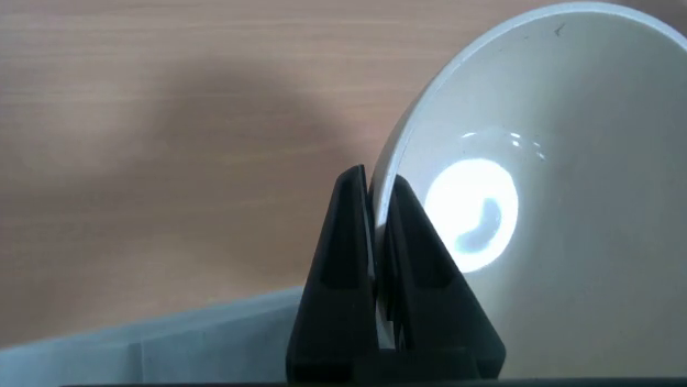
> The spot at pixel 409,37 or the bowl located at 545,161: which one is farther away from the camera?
spot at pixel 409,37
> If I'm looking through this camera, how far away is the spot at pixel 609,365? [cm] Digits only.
13.7
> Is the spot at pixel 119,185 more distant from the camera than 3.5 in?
Yes
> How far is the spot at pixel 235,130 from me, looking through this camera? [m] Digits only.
0.240
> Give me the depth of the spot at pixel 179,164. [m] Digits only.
0.220
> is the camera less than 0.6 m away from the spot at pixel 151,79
Yes
